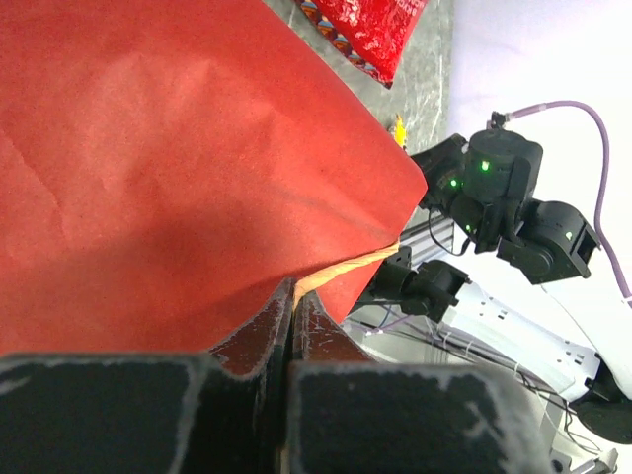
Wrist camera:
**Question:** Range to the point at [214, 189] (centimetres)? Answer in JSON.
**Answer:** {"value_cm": 15.2}

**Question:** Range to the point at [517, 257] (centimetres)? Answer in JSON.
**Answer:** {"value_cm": 41.4}

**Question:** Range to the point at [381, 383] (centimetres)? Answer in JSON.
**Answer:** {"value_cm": 3.3}

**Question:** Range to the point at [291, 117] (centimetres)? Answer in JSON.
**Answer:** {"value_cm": 15.9}

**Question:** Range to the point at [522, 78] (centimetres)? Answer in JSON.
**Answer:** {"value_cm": 69.6}

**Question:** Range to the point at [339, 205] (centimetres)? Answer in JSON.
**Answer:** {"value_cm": 16.5}

